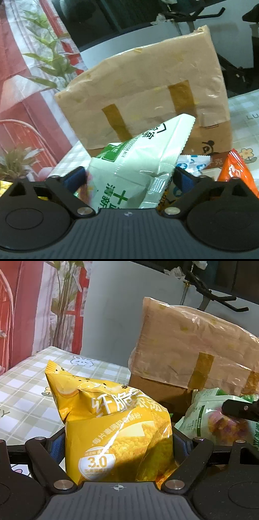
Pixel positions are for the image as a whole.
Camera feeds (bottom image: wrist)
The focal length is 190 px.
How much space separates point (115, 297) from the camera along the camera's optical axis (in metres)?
1.233

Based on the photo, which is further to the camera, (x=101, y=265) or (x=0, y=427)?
(x=101, y=265)

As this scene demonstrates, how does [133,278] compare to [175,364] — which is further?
[133,278]

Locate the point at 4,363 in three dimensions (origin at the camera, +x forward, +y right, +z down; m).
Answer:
(0.445, -0.351, -0.073)

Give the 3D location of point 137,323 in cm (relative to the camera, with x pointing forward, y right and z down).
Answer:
(148.1, 7.3, -54.5)

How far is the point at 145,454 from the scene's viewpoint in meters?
0.106

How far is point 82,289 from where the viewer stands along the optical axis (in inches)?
29.74

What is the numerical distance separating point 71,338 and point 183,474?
844 mm

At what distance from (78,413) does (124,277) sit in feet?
4.453

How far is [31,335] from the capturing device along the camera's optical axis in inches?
21.08

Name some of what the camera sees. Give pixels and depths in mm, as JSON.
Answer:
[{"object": "yellow bag", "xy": [119, 436], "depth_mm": 103}]

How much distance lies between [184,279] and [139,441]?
1872mm

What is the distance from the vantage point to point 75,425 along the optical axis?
4.20 inches

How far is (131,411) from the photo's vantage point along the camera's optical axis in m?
0.112

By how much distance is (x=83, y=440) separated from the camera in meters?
0.102

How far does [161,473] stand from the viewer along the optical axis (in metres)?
0.109

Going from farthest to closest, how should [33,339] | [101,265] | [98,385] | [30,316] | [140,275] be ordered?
[140,275] > [101,265] > [33,339] > [30,316] > [98,385]

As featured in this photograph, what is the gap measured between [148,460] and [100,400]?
4.8 cm
